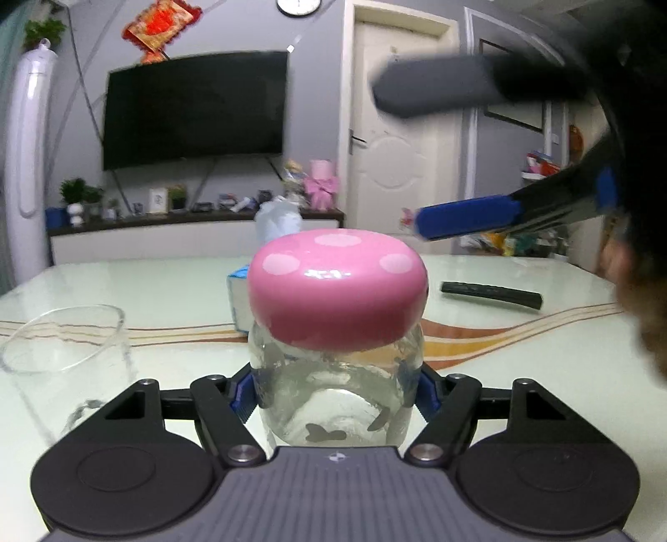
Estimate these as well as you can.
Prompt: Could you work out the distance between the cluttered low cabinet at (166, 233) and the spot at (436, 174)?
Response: The distance is about 2.16 m.

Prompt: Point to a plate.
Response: This photo doesn't show any plate.

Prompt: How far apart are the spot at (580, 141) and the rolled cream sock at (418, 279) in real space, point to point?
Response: This photo doesn't show any rolled cream sock.

